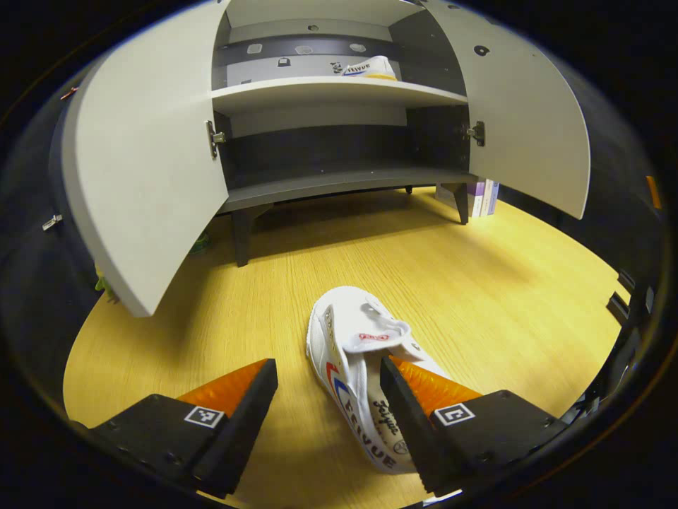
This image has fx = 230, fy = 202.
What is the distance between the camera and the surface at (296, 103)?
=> 0.393 m
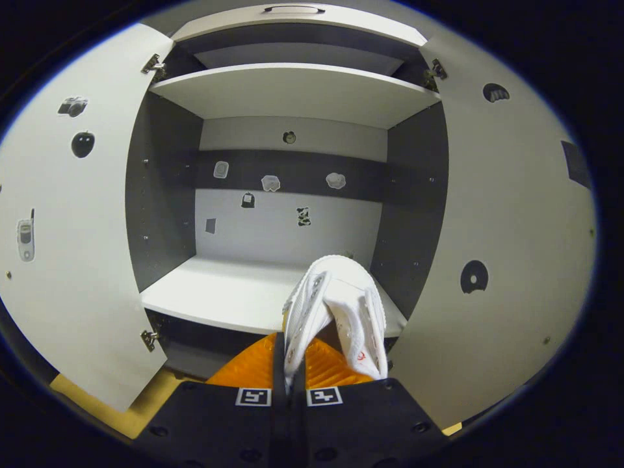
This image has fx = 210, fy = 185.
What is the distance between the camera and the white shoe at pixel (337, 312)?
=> 0.130 m
